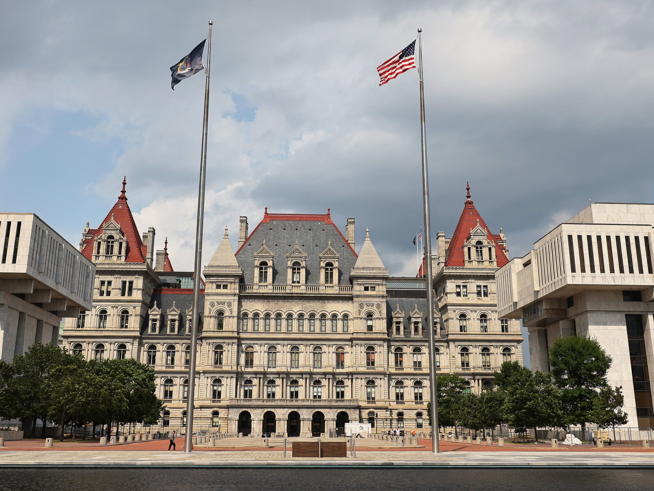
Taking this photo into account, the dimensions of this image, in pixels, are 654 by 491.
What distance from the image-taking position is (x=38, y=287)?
67.3m

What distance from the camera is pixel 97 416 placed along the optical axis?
56.9 m

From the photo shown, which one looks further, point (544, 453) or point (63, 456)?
point (544, 453)

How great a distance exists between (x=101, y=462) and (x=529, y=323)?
5955 cm

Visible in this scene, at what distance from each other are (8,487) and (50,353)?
40.9 metres

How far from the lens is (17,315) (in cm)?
6572

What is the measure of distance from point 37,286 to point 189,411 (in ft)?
136

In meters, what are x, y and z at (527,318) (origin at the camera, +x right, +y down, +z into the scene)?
(24.25, 8.84, 76.37)

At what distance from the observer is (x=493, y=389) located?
80201 mm

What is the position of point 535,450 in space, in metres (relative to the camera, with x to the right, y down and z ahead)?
(14.21, 14.02, 43.38)

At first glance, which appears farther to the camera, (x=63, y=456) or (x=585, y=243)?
(x=585, y=243)

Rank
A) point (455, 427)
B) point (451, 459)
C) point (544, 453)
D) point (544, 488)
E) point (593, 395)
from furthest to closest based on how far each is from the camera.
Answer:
point (455, 427) > point (593, 395) > point (544, 453) > point (451, 459) > point (544, 488)

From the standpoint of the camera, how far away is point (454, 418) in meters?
72.9

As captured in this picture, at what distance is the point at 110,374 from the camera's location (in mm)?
62561

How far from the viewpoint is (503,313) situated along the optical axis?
8067 centimetres

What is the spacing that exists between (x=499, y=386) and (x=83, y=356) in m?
47.4

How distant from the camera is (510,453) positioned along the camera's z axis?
124ft

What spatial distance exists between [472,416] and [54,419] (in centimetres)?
4144

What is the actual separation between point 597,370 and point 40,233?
5658 centimetres

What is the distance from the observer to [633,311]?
6548 centimetres

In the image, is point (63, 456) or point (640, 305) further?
point (640, 305)

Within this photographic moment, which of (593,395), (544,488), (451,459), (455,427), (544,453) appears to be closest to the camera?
(544,488)

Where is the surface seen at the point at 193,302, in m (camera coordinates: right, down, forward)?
(-7.07, 2.99, 32.62)
